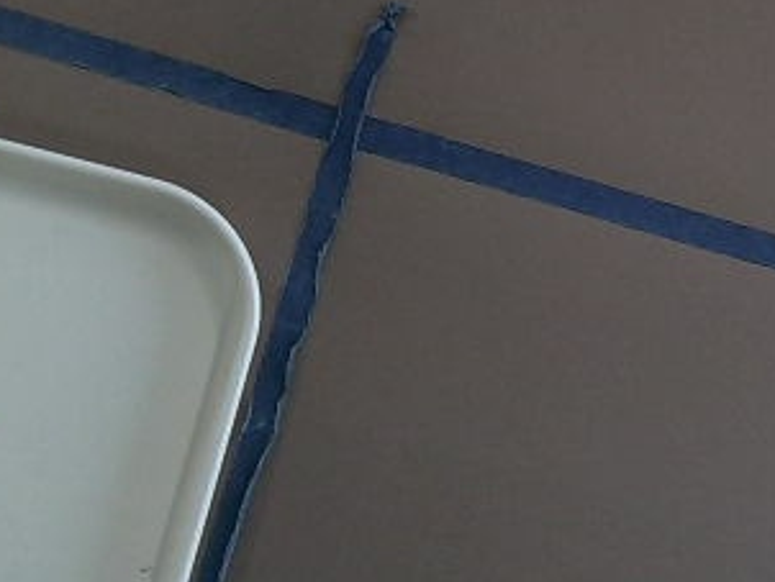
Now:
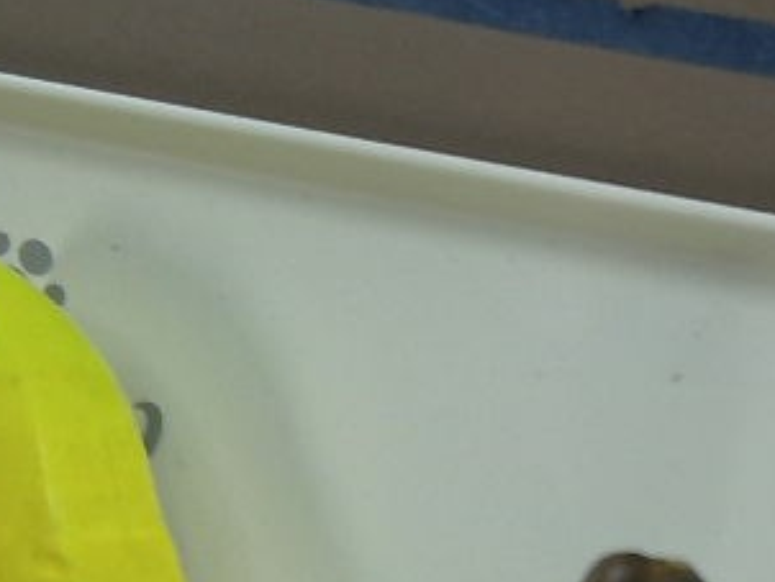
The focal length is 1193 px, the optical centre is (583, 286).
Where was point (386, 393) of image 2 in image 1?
out of view
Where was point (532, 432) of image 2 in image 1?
out of view
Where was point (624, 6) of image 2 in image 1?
out of view
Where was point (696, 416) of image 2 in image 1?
out of view
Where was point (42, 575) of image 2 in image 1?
out of view
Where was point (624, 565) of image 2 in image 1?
out of view
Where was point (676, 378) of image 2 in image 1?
out of view
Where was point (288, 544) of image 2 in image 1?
out of view
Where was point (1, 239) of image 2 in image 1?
out of view
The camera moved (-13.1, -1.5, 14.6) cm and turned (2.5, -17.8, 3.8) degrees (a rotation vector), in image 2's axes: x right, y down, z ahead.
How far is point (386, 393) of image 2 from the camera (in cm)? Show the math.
Same point in image 1: out of view, so can't triangulate
Depth by eye ≈ 21.7 cm
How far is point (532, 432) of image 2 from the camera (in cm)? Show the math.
Same point in image 1: out of view, so can't triangulate
Depth by eye ≈ 21.2 cm
